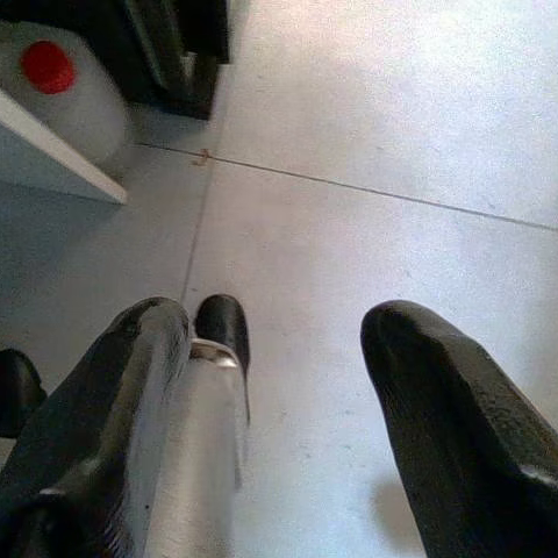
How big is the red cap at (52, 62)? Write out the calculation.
True size ≈ 4.1 cm
Edges: (31, 82), (65, 52)
Apparent size = √((65 - 31)² + (82 - 52)²) = 45 px
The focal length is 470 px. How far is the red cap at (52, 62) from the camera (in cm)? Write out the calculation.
Depth = focal length × true size / apparent size = 470 × 4.1 / 45 = 42.8 cm
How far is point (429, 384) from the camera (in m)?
0.073
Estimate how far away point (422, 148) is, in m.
0.636
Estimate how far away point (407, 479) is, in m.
0.083
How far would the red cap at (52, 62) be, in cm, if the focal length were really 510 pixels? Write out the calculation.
Depth = focal length × true size / apparent size = 510 × 4.1 / 45 = 46.5 cm
